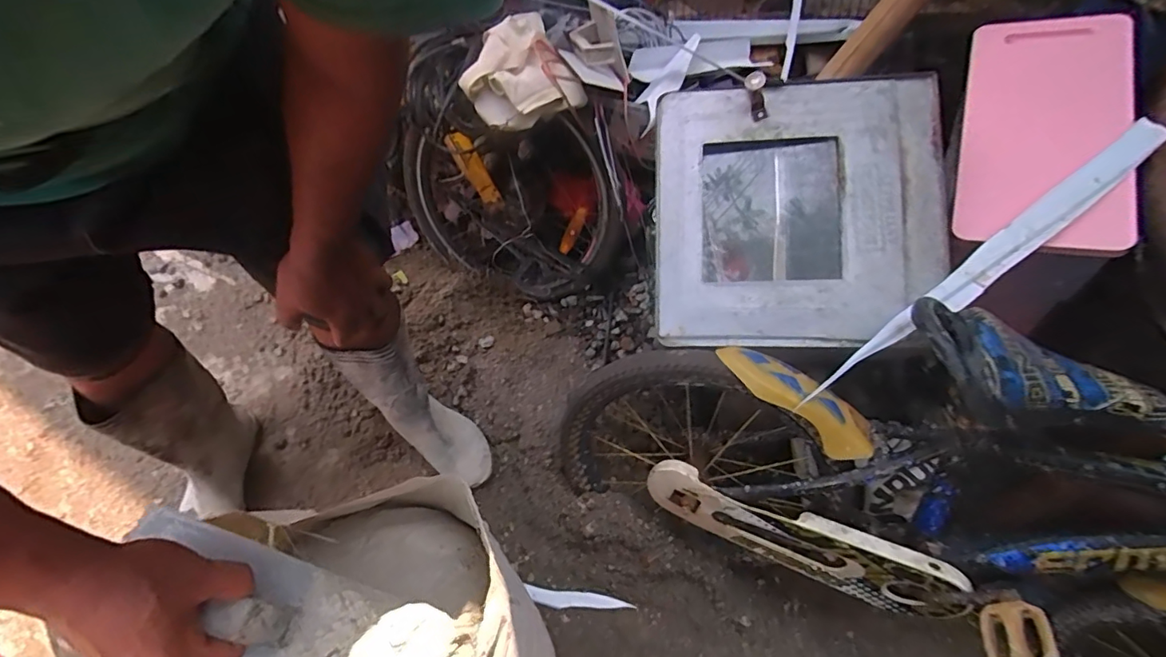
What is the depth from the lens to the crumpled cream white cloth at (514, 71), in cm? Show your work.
Opposite edges: (495, 24), (550, 116)
Physical span across the line of sight ≈ 17.1 cm
Span in the image = √((550 - 495)² + (116 - 24)²) = 107 px
Focal length ≈ 520 px
Distance from the camera = focal length × physical span / span in the image = 520 × 17.1 / 107 = 83.1 cm
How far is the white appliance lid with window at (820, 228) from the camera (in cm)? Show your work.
Opposite edges: (655, 211), (947, 211)
Physical span across the line of sight ≈ 39.8 cm
Span in the image = 947 - 655 = 292 px
Distance from the camera = focal length × physical span / span in the image = 520 × 39.8 / 292 = 70.9 cm
